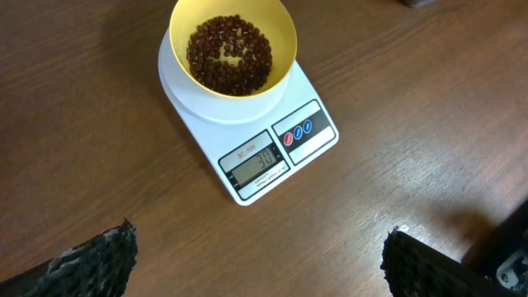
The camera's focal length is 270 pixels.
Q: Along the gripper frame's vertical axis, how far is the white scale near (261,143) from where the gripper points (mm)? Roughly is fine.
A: 58 down
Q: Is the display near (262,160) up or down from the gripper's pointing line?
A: down
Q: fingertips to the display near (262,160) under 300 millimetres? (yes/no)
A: yes
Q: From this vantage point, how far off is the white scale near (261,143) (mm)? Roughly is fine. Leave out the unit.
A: 309
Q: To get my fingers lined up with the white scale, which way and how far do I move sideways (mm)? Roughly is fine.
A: 4 to the left
